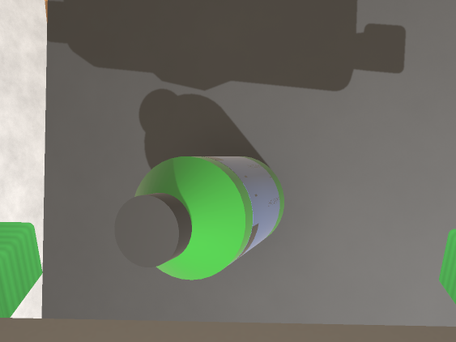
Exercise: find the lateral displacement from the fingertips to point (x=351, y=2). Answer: Roughly 6.9 centimeters to the right.
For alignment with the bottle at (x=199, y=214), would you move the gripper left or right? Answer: Left, I think.
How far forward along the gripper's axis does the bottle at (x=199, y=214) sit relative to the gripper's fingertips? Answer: Looks like 7.9 centimeters.
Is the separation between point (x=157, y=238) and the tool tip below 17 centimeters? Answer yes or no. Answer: Yes.
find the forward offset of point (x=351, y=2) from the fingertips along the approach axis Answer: Estimated 20.5 centimeters.
